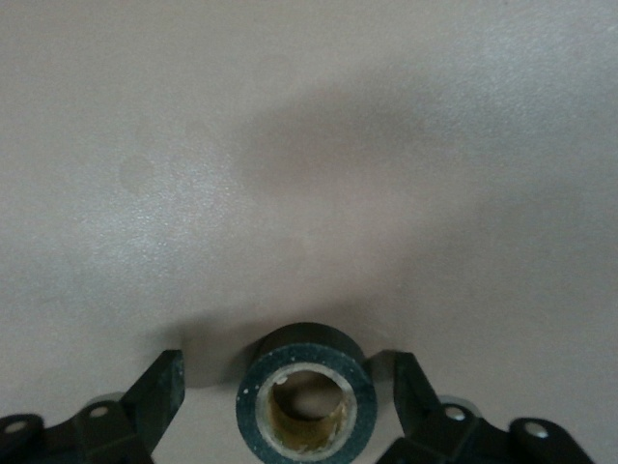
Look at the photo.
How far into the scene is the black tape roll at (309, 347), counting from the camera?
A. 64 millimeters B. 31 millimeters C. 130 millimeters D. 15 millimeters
C
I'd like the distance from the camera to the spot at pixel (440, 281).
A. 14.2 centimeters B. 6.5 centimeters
A
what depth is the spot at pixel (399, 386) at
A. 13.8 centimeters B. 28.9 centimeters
A
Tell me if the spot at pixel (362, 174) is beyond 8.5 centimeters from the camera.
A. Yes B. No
A
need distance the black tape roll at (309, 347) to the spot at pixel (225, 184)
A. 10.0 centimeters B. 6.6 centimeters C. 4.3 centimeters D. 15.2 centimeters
B
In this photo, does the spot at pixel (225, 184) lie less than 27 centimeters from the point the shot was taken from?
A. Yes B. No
A
